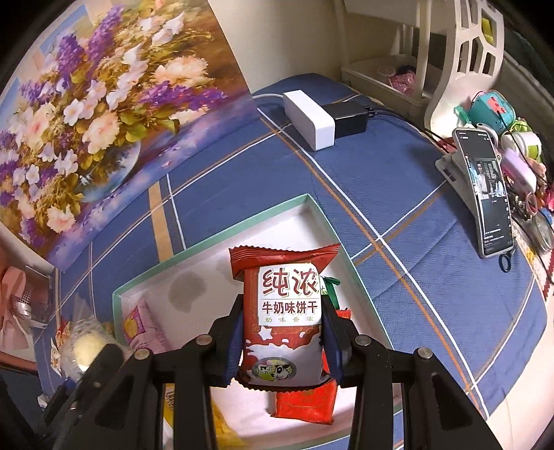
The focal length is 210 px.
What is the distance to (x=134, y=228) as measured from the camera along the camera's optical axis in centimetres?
29.8

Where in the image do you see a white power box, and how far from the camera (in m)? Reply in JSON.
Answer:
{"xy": [308, 117], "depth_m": 0.238}

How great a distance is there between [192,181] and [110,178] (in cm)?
16.5

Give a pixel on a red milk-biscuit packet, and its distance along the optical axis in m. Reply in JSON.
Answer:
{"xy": [282, 311], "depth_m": 0.099}

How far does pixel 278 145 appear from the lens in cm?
29.3

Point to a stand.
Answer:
(463, 178)

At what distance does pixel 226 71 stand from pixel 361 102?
0.775 ft

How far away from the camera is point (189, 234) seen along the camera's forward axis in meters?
0.265

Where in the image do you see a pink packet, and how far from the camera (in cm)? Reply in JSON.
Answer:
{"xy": [142, 325], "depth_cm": 19.2}

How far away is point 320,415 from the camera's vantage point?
0.144 m

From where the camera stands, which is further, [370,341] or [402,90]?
[402,90]

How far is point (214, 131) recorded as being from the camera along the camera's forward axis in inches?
12.34

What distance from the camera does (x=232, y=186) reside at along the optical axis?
0.916 ft

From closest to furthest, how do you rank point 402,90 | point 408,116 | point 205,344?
point 205,344 < point 408,116 < point 402,90

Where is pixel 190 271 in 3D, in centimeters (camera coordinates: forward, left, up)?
(24.0, 10.9, -3.4)

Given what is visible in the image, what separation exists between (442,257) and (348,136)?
0.690 feet

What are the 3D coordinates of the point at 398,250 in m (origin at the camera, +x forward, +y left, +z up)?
(0.202, -0.125, -0.008)

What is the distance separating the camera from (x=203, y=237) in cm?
25.8

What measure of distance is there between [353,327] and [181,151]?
361 millimetres

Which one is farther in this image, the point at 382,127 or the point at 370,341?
the point at 382,127

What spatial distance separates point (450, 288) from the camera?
172mm
